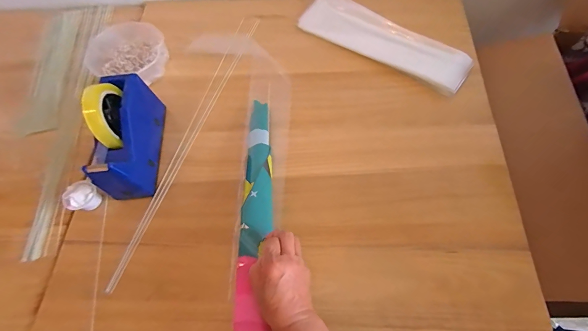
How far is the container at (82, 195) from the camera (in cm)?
51.5
